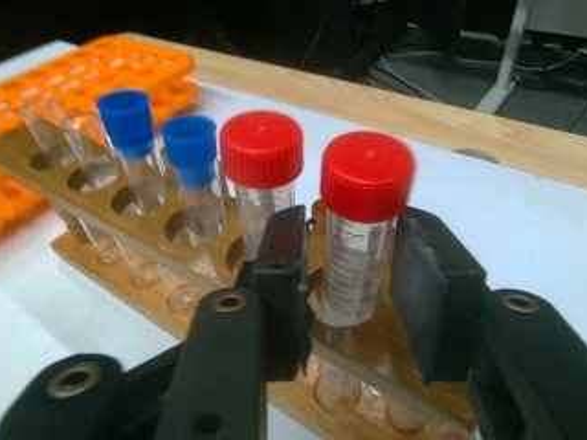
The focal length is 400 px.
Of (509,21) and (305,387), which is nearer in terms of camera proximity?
(305,387)

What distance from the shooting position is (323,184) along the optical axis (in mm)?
76

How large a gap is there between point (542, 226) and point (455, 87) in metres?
1.555

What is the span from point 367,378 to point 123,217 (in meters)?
0.104

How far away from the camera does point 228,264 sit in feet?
0.428

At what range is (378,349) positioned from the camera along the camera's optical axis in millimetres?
105

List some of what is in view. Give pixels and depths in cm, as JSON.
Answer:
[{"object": "end red-capped tube", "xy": [362, 241], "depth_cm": 7.7}]

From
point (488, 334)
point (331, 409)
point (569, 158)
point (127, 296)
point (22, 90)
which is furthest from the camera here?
point (22, 90)

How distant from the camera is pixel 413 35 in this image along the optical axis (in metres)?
1.973

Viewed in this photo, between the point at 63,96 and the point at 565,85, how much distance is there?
5.774 feet

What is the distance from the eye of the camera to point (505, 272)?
215mm

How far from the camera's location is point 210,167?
126 mm

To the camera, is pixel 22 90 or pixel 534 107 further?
pixel 534 107

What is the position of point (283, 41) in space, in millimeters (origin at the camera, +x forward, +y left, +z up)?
(1531, 36, 688)

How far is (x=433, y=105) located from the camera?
37.9 cm

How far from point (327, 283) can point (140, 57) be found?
34.1 centimetres

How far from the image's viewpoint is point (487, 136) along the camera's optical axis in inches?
13.24

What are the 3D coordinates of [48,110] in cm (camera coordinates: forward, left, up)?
(16.8, 10.1, 4.5)
